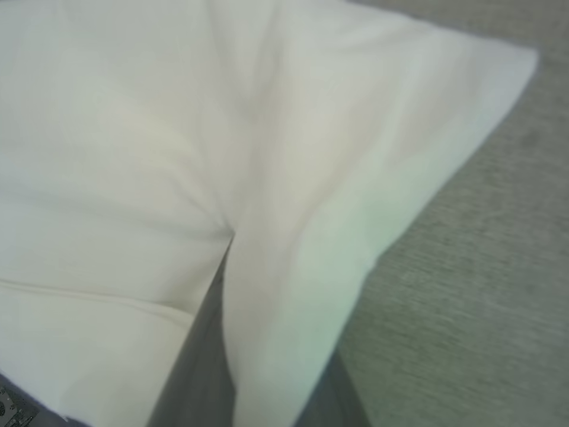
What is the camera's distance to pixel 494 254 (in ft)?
0.307

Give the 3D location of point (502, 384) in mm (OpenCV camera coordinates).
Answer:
(64, 51, 92)

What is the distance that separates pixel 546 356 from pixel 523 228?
0.038 meters

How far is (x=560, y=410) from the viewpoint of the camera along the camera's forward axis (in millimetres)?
92

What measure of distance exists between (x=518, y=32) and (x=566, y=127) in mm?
31

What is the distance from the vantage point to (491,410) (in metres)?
0.093

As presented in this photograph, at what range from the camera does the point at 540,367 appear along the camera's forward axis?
3.60 inches

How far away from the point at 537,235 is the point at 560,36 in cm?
5.8

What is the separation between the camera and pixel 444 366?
9.5 cm

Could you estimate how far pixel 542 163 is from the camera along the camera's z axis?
91 millimetres

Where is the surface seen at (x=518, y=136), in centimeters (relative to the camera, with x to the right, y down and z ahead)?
(6.8, -2.2, 9.2)

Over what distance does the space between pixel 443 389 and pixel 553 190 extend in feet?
0.220

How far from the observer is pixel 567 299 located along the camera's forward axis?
0.091 m

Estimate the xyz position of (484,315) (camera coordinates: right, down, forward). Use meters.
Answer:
(0.059, 0.030, 0.094)

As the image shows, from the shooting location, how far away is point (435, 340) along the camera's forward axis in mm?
95

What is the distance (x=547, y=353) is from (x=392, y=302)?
1.76 inches

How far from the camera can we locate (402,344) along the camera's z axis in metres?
0.097
